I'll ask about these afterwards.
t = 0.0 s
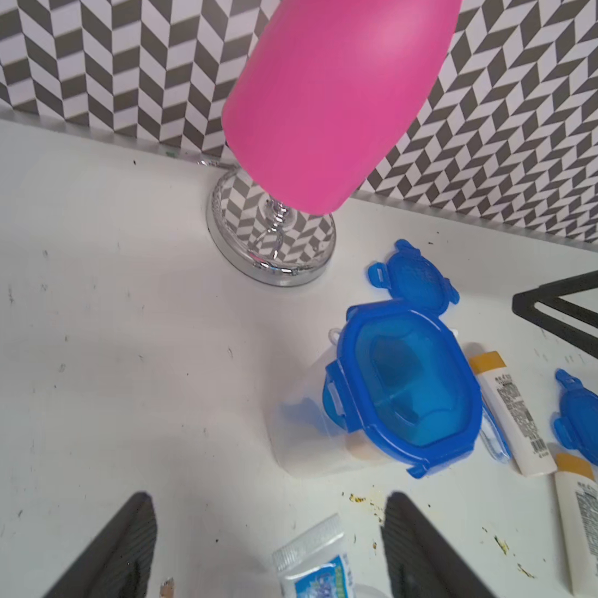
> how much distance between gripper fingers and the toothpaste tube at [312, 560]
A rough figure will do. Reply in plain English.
Close to 224 mm.
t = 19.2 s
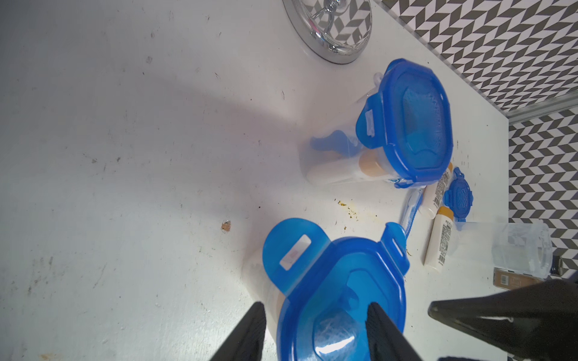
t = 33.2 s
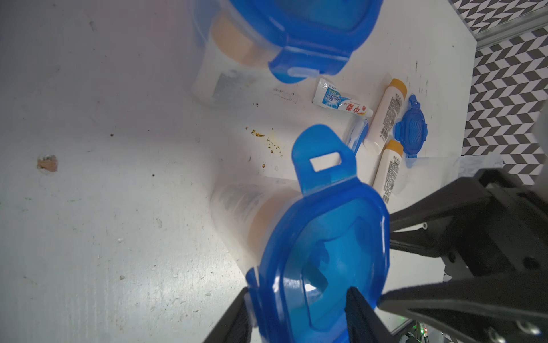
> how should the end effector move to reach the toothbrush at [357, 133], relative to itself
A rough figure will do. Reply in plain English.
The fingertips need to go 99 mm right, 22 mm up and 226 mm forward.
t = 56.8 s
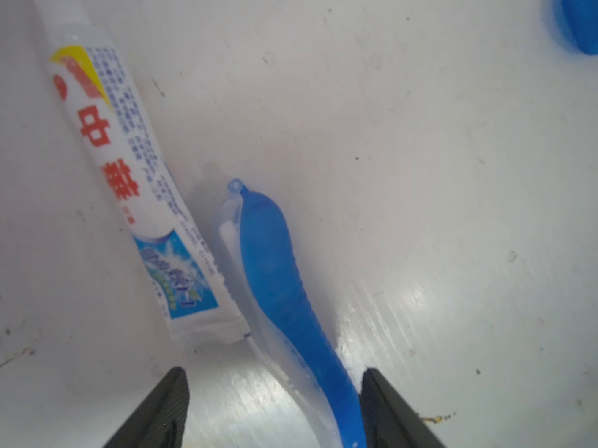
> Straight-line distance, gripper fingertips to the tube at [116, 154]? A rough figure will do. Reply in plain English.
79 mm from the fingertips.
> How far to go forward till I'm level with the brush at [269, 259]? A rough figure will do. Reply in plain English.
Approximately 13 mm.
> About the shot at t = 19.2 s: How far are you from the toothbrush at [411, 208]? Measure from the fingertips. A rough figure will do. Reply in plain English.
roughly 328 mm
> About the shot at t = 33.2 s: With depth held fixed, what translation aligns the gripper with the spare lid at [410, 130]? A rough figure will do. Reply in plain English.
Move the gripper 228 mm right and 8 mm up.
